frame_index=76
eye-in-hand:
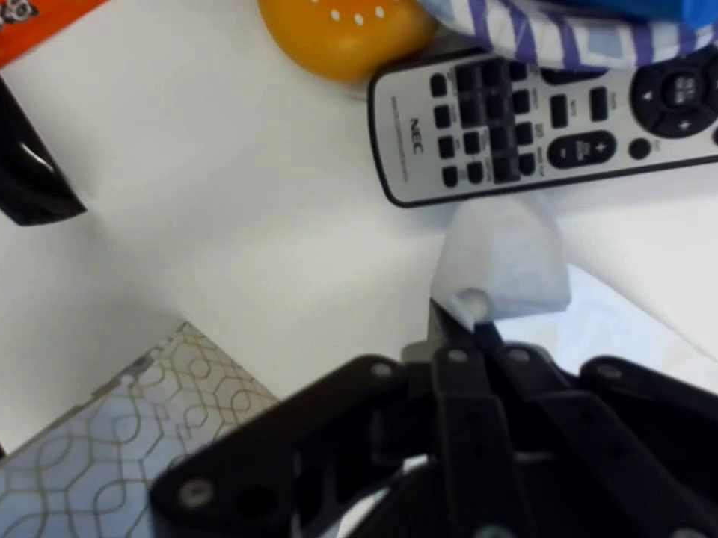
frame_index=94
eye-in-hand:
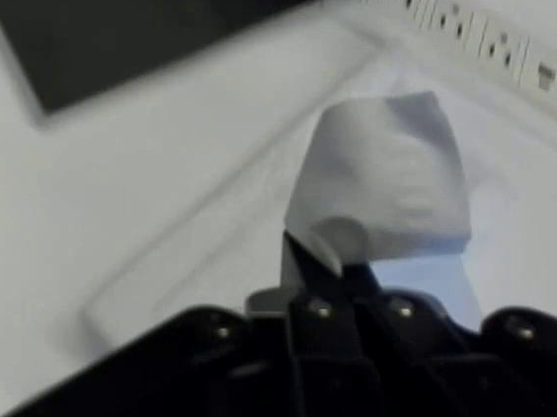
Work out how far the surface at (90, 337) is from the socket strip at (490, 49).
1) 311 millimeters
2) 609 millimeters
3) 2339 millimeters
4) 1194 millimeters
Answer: 1
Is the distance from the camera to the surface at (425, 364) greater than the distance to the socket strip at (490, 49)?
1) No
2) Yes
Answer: 1
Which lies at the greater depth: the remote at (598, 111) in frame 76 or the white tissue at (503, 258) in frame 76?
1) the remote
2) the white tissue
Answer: 1
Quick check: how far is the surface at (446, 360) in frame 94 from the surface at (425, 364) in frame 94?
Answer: 3 millimeters
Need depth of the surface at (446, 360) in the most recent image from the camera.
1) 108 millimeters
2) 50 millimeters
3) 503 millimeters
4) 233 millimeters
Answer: 1
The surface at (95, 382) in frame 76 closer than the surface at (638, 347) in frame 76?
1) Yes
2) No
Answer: 2
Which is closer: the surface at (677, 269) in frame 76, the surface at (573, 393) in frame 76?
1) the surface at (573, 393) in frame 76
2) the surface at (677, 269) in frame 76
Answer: 1
